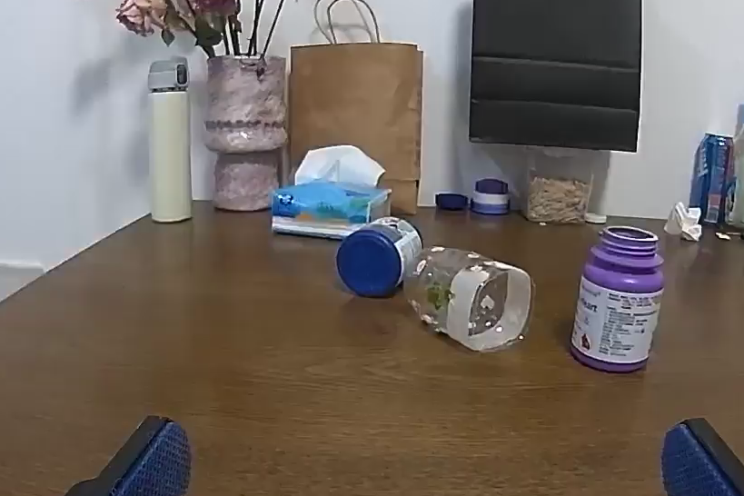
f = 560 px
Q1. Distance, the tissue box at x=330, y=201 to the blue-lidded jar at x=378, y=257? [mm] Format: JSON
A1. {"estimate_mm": 210}

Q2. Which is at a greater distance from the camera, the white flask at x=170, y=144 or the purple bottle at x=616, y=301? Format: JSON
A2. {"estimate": "white flask"}

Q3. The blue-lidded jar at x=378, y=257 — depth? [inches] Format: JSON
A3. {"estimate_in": 19.6}

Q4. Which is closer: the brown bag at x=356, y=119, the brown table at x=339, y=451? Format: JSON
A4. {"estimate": "brown table"}

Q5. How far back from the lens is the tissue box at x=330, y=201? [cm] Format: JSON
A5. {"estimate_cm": 68.1}

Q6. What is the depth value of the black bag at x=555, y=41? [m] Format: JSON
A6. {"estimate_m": 0.742}

